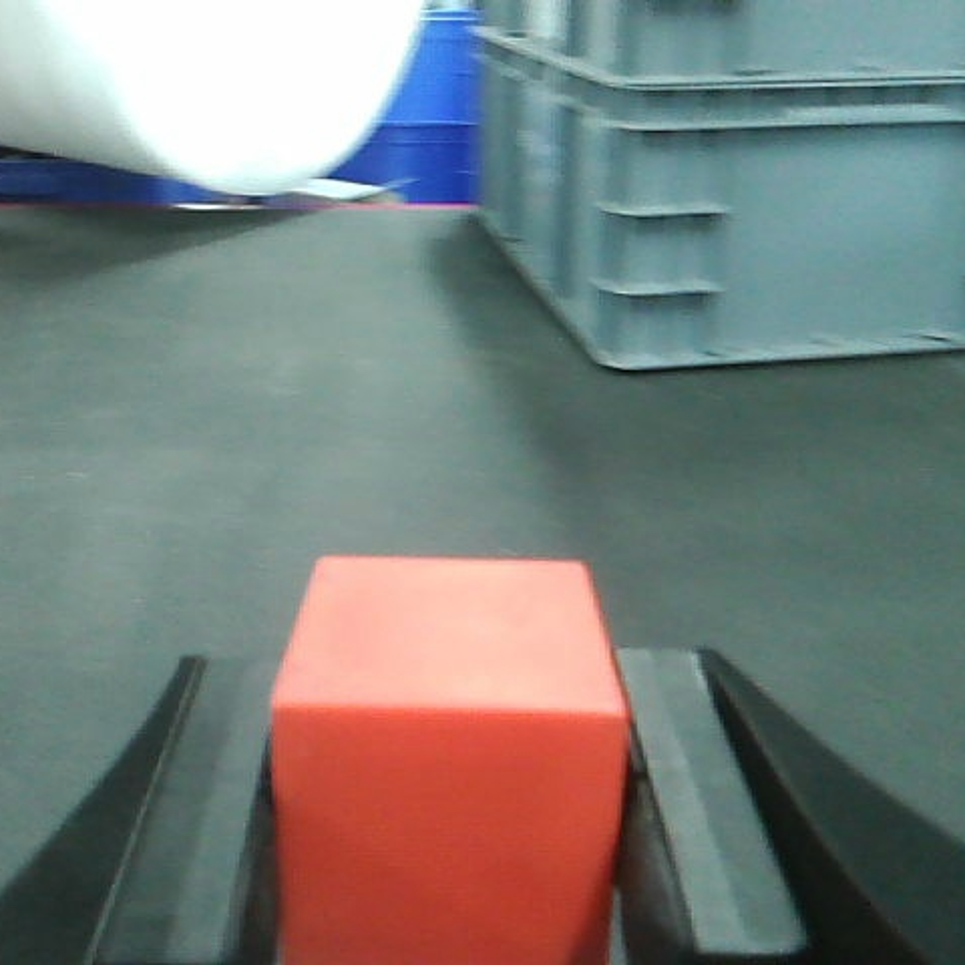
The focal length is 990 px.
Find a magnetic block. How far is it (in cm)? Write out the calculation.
Location: (451, 724)
Edge pixels: (272, 761), (626, 761)
Apparent size = 626 − 272 = 354 px
Actual size ≈ 3.2 cm
Distance = focal length × actual size / apparent size = 990 × 3.2 / 354 = 8.9 cm
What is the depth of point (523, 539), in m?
0.625
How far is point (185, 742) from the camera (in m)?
0.092
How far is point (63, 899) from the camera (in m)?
0.071
